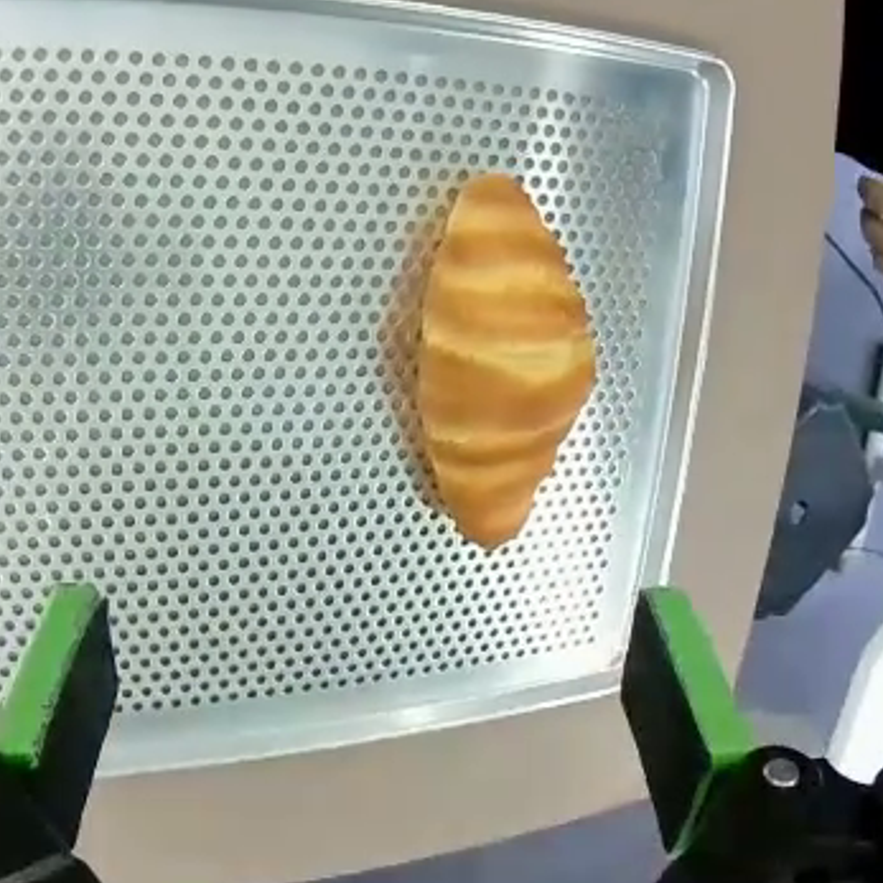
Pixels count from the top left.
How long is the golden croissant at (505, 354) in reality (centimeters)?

14.1 cm.

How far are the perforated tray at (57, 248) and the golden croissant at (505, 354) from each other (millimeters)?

Straight line: 160 mm.

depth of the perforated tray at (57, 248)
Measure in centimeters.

It's roughly 30.4 cm from the lens.

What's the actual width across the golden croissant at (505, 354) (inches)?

That'd be about 2.5 in.

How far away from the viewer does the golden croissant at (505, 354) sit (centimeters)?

32.1 cm, roughly.

